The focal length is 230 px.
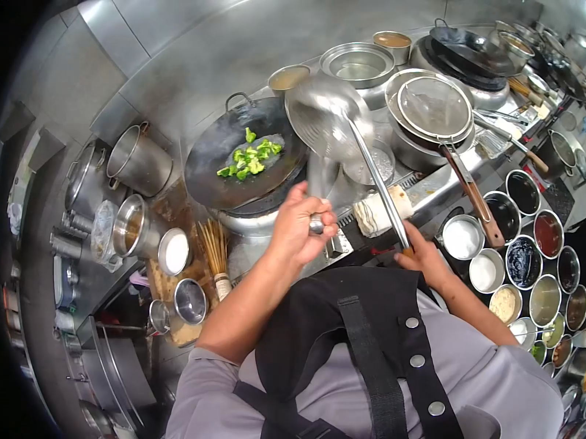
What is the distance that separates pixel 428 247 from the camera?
0.354 m

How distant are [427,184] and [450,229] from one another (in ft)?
0.593

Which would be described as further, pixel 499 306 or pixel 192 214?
pixel 192 214

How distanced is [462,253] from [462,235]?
0.158ft

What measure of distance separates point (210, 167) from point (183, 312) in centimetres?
48.8

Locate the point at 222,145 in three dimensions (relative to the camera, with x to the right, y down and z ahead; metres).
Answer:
(-0.255, -0.251, 0.734)

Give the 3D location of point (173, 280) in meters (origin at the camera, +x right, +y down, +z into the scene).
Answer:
(-0.464, 0.226, 0.749)

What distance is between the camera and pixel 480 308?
279mm

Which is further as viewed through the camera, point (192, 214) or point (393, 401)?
point (192, 214)

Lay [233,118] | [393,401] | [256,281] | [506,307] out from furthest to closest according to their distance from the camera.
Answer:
[233,118]
[506,307]
[256,281]
[393,401]

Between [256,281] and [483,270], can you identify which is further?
[483,270]

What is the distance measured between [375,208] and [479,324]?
391mm

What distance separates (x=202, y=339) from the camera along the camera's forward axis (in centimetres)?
31.4

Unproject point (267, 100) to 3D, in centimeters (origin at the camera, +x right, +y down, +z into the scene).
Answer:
(-10.6, -42.6, 73.7)

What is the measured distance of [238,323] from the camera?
0.304 m

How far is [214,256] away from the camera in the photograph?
0.687m

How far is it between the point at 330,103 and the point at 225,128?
0.462 m

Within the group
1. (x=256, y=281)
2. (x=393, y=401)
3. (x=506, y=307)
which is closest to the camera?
(x=393, y=401)

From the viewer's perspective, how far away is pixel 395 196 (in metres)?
0.561

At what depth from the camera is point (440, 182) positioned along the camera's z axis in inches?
23.18

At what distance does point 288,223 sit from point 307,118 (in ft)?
1.097

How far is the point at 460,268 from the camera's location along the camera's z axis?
1.561 feet

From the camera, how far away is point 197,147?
69.7 centimetres
